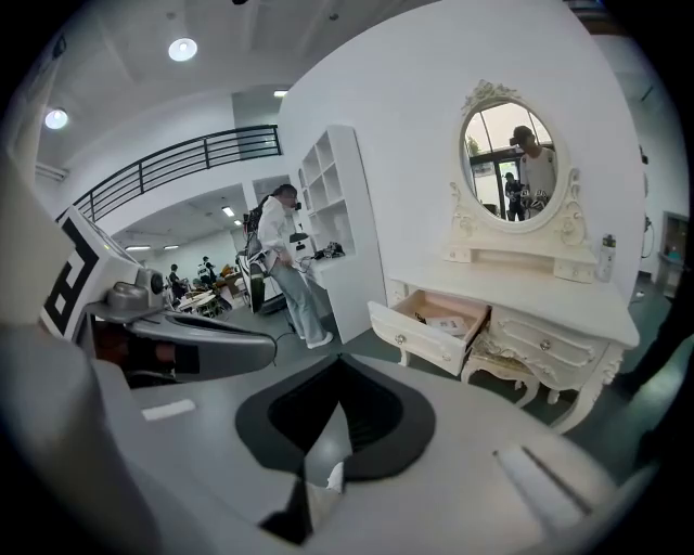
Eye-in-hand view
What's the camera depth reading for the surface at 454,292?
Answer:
around 0.52 meters
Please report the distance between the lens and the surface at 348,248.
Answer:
around 1.73 meters
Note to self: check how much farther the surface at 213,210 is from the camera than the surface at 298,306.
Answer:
around 2.12 meters
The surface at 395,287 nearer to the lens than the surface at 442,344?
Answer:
no
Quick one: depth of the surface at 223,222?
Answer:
around 3.81 meters
